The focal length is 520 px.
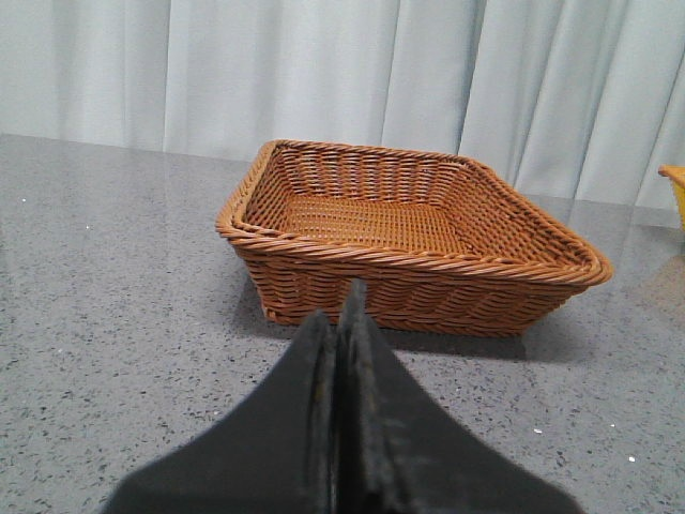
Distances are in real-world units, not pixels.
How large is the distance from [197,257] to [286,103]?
0.389 m

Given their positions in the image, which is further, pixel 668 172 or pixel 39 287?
pixel 668 172

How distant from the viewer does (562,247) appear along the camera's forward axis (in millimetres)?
364

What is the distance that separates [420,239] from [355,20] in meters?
0.363

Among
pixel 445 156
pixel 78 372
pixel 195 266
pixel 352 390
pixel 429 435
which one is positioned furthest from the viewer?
pixel 445 156

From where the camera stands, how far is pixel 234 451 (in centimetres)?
6.5

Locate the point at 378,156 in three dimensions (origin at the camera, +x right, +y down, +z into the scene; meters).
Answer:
(0.040, -0.087, 0.601)

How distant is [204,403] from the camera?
0.842 feet

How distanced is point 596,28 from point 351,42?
0.338m

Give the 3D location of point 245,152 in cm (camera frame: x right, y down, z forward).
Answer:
(-14.6, -12.0, 78.2)

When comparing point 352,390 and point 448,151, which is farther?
point 448,151

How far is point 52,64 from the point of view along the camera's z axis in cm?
73.3

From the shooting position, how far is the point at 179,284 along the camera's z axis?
0.377 meters

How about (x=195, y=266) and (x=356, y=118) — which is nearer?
(x=195, y=266)

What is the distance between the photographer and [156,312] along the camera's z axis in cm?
33.6

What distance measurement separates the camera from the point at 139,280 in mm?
376

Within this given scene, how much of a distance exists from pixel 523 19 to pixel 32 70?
67.7 centimetres

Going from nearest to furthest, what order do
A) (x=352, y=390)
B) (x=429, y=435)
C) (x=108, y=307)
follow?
(x=429, y=435)
(x=352, y=390)
(x=108, y=307)

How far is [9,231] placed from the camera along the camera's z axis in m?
0.435

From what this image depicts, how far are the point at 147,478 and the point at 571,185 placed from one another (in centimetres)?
84.5

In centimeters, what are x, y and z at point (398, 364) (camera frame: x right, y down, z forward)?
(1.0, 2.3, 9.2)

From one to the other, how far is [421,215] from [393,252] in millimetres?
290

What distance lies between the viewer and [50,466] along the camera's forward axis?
211 mm
